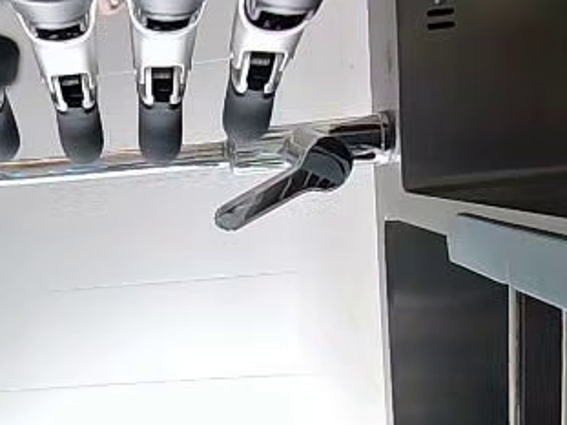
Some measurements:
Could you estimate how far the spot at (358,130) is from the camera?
approx. 52.1 centimeters
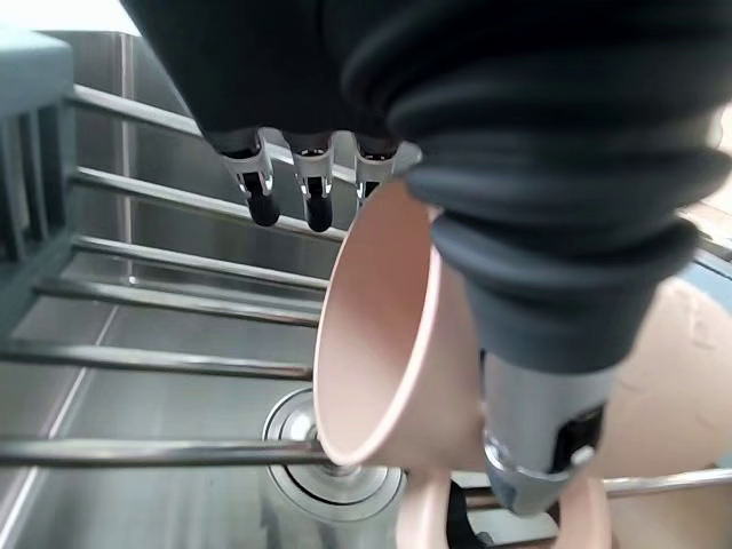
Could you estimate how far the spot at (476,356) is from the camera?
approx. 6.8 centimeters
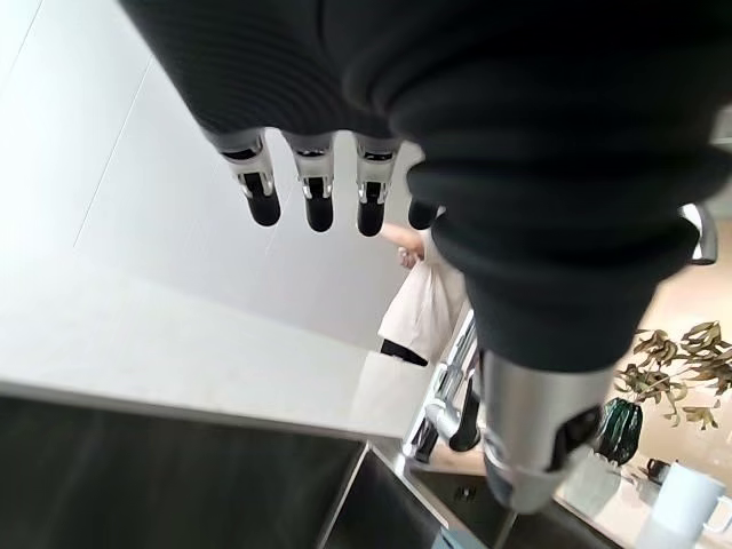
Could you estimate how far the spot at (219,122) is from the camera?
approx. 9.5 centimeters
